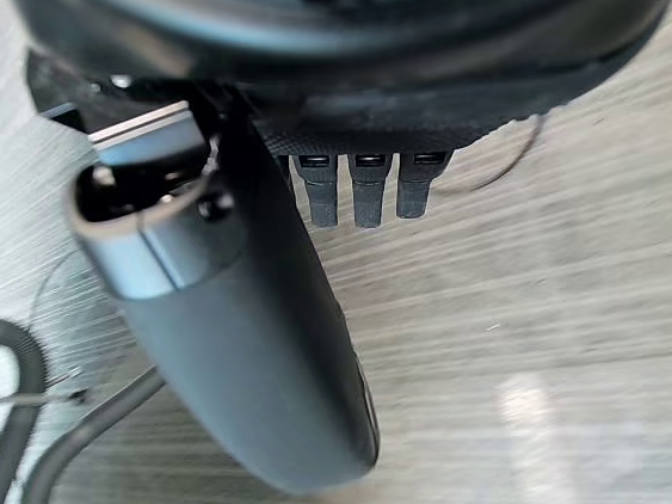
- What's the depth of pixel (517, 35) in this frame (mm)?
- 46mm
- How much more distant from the viewpoint is pixel (562, 211) than pixel (641, 374) (mm)?
- 88mm
- which one is more distant pixel (287, 350) or pixel (467, 168)
- pixel (467, 168)
- How much distance separates the camera from pixel (352, 84) (mm)?
- 51mm
- Work out how far pixel (636, 217) is from the camera's viewpoint. (Unit: mm)
- 507mm
